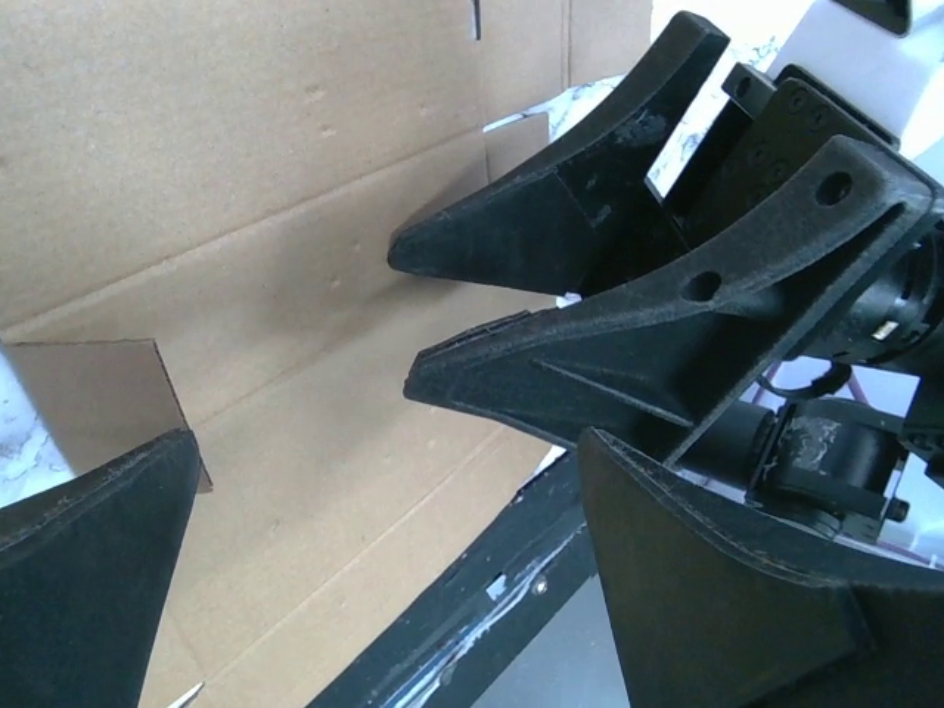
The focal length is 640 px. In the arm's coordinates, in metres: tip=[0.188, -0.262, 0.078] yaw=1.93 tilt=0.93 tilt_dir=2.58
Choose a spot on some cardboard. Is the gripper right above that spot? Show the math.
Cardboard: at (186, 154)
Where the gripper would land: (233, 372)
Gap right in the image ≈ -0.009 m
Gap up in the image ≈ 0.062 m
Image right, in the arm's axes = (cos(yaw), sin(yaw)) = (cos(1.93), sin(1.93)) = (-0.352, 0.936)
Image up, in the arm's axes = (-sin(yaw), cos(yaw)) = (-0.936, -0.352)
Move = gap right × image right + gap up × image up = -0.009 × (-0.352, 0.936) + 0.062 × (-0.936, -0.352) = (-0.055, -0.030) m
Target = tip + move = (0.188, -0.262) + (-0.055, -0.030) = (0.133, -0.292) m
Distance to move = √((-0.055)² + (-0.030)²) = 0.063 m
Lined up (within 0.02 m)? 0.063 ≥ 0.02, so no
